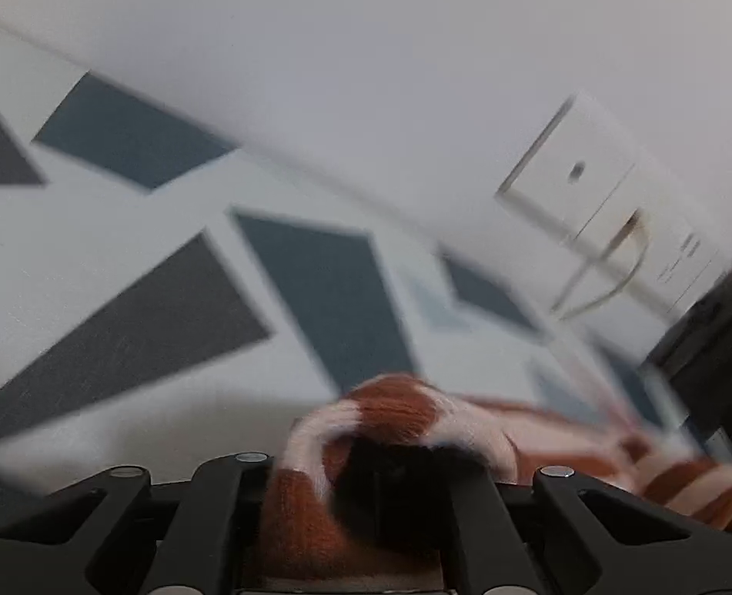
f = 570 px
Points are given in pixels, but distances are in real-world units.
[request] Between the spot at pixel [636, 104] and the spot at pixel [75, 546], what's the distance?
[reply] Approximately 17.9 inches.
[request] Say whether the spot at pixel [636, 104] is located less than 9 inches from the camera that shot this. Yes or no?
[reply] No.
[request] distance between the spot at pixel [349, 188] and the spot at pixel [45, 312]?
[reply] Approximately 10.5 inches.
